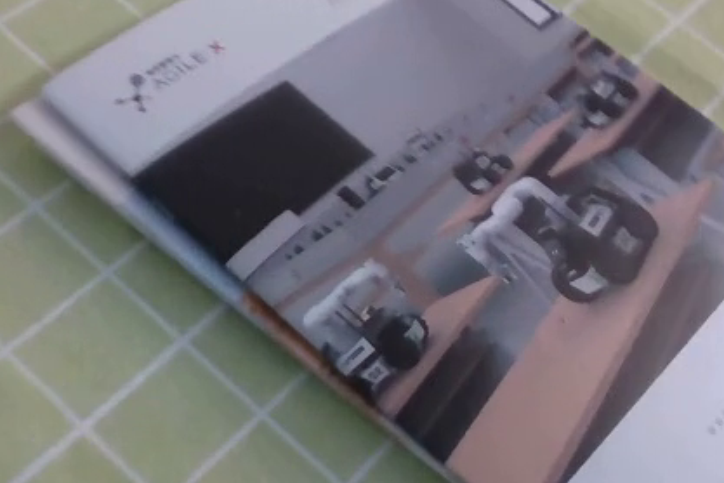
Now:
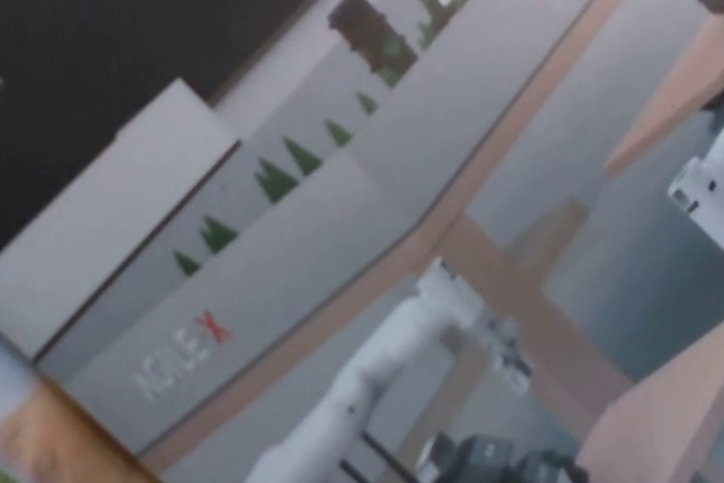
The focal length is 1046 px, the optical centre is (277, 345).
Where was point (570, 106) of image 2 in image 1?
[419, 218]
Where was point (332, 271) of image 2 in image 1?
[335, 260]
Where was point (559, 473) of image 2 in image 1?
[414, 320]
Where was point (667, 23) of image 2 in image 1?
[457, 194]
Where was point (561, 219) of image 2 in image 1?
[415, 249]
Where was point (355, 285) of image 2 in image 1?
[343, 264]
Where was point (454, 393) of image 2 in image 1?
[375, 296]
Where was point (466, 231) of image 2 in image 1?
[381, 251]
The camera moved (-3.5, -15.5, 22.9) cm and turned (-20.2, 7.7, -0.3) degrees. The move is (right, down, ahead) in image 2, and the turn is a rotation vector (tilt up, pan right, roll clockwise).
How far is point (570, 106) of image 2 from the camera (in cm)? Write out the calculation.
Same point in image 1: (419, 218)
Lens distortion: small
Corrected for the turn = (419, 218) rotated by (20.2, -7.7, 0.3) degrees = (286, -187)
Disparity in y = -187 - 106 = -293 px
Pixels from centre = -187 - 345 = -532 px
Depth = (focal length * move down - pixels from centre * move ahead) / disparity = (1046 * (-15.5) - (-532) * 22.9) / (-293) = (-16213 - (-12182.8)) / (-293) = -4030.2 / (-293) = 13.8 cm
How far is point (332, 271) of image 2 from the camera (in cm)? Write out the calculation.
Same point in image 1: (335, 260)
Lens distortion: small
Corrected for the turn = (335, 260) rotated by (20.2, -7.7, 0.3) degrees = (193, -140)
Disparity in y = -140 - 271 = -411 px
Pixels from centre = -140 - 345 = -485 px
Depth = (focal length * move down - pixels from centre * move ahead) / disparity = (1046 * (-15.5) - (-485) * 22.9) / (-411) = (-16213 - (-11106.5)) / (-411) = -5106.5 / (-411) = 12.4 cm
